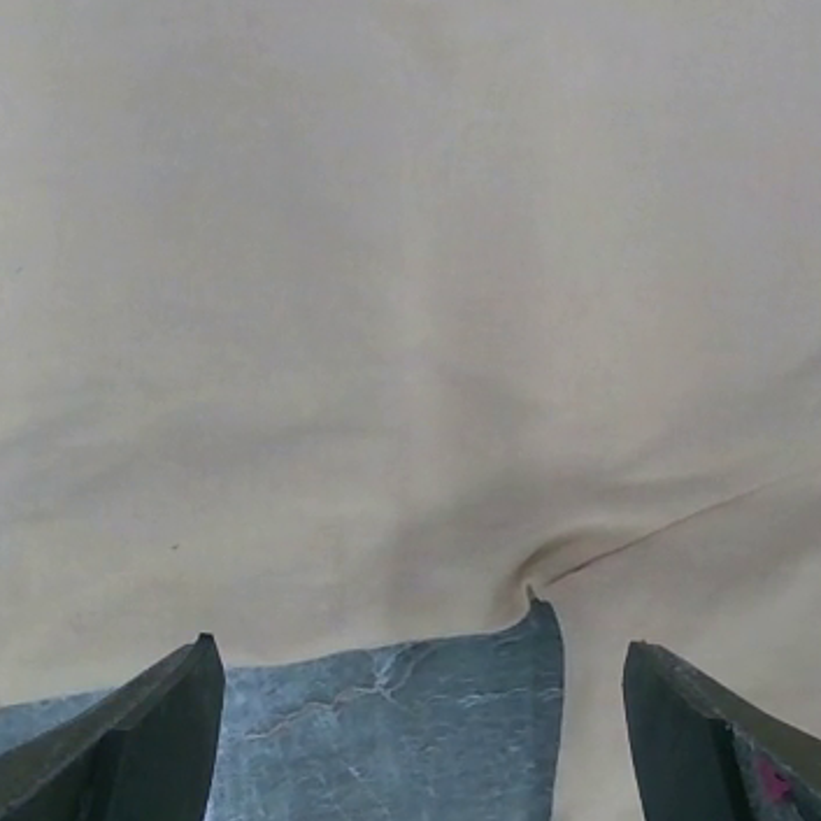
Determine the left-right offset of the cloth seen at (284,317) from the fingertips.
left: 3.6 centimeters
Along the approach axis, how far is the cloth ahead of the jaws?
12.0 centimeters
